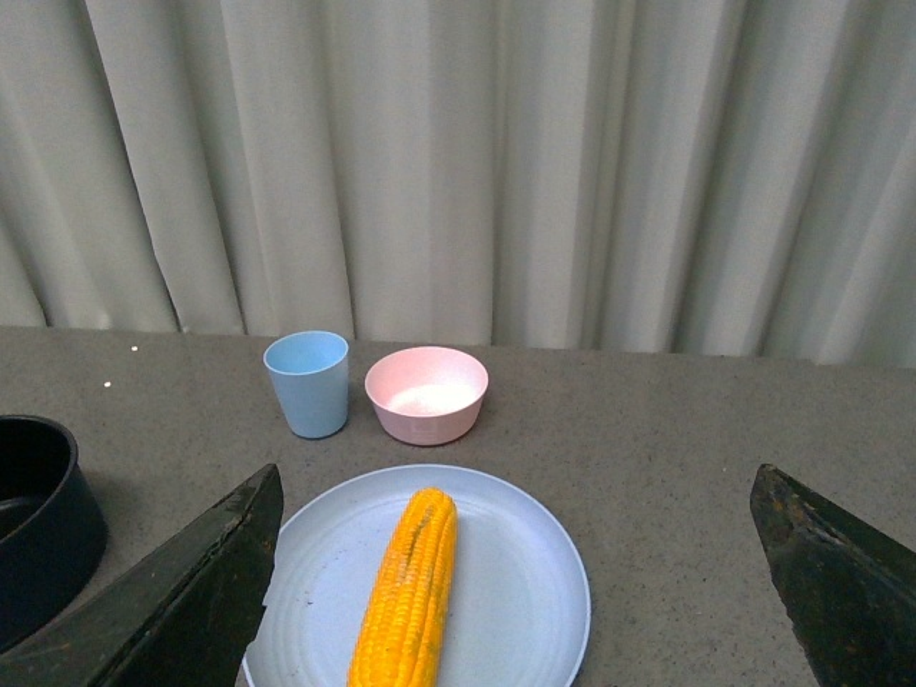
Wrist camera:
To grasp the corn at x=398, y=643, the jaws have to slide left.
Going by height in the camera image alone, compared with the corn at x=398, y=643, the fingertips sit higher.
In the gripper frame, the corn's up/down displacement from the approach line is 0.228 meters down.
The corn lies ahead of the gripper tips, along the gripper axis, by 0.115 meters.
